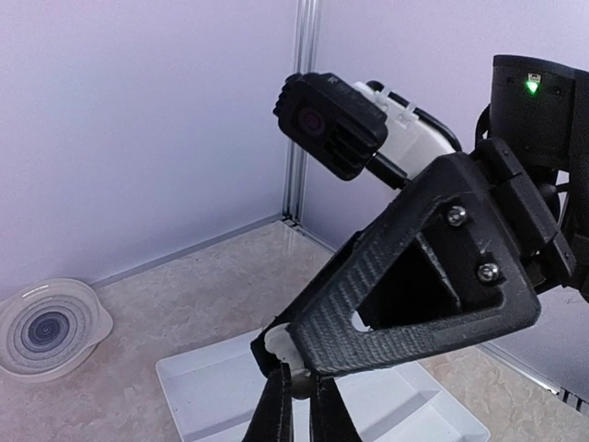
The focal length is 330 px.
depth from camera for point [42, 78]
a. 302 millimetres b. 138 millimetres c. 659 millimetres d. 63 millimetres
a. 302 millimetres
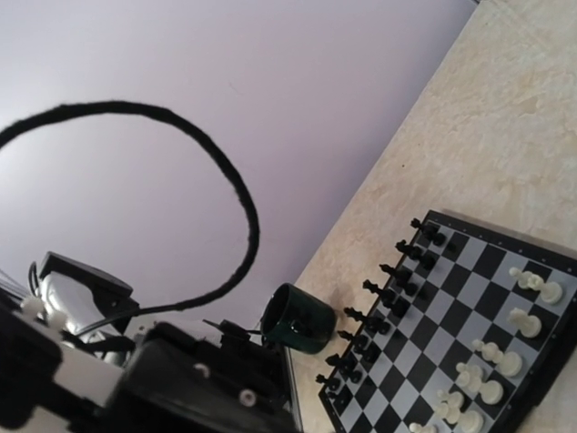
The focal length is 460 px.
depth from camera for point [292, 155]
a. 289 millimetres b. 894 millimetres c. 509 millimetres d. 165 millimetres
b. 894 millimetres
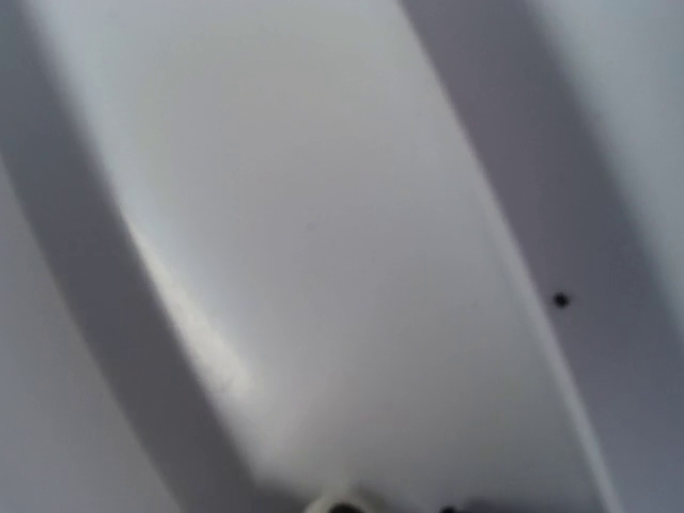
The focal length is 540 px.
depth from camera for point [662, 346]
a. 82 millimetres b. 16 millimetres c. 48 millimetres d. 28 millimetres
a. 82 millimetres
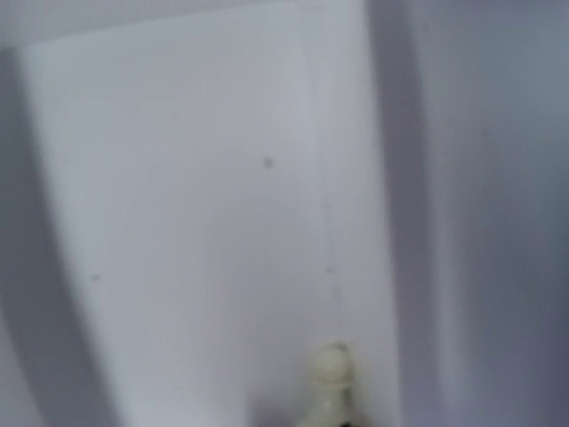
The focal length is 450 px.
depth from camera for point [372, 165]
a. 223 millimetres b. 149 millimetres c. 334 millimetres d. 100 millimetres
d. 100 millimetres
